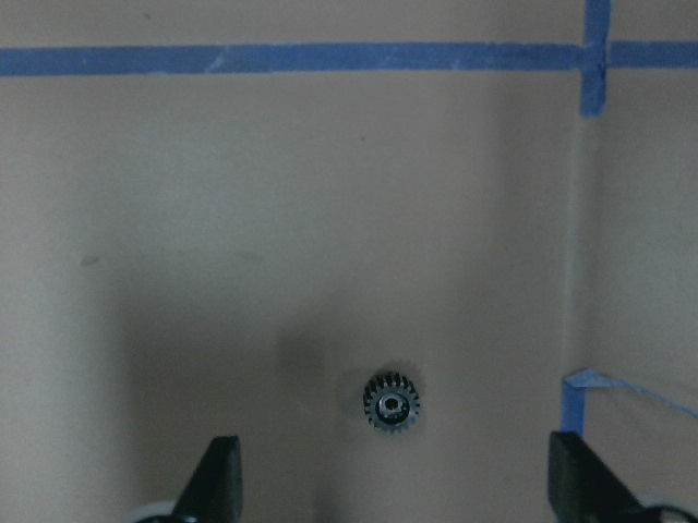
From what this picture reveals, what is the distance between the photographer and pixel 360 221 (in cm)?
19.4

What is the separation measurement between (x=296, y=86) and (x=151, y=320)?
0.11 meters

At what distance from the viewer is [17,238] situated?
7.53 inches

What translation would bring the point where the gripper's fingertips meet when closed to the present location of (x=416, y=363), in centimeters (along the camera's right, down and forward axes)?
(1.3, -1.7, 4.3)

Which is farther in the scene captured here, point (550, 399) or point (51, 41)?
point (550, 399)

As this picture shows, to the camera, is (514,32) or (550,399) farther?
(550,399)

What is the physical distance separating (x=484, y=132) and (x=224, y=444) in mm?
140

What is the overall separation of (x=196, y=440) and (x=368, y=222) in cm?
11.2

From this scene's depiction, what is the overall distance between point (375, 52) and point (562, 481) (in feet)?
0.50

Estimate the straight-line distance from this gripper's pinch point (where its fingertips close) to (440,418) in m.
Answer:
0.05

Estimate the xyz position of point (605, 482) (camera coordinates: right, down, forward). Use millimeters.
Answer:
(58, 50, 116)

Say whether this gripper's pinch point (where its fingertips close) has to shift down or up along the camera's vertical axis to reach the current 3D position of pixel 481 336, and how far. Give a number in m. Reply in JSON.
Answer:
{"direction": "up", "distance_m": 0.028}

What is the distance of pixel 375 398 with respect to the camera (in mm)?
199

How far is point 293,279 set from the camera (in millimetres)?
197

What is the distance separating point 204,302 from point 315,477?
0.09 metres

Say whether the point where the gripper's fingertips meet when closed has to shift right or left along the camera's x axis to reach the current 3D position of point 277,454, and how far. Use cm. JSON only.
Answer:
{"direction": "left", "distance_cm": 4.3}

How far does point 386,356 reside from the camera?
0.20 metres

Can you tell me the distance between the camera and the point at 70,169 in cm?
18.8

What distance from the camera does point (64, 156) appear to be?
0.19 m

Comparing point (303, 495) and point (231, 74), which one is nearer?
point (231, 74)

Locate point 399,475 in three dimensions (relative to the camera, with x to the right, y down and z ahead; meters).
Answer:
(0.020, 0.088, 0.210)

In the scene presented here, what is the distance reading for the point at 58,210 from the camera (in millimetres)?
190

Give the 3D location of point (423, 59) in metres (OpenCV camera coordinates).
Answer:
(0.026, -0.075, 0.186)

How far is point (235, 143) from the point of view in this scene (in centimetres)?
18.8

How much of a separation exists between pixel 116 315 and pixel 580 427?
19.3 centimetres
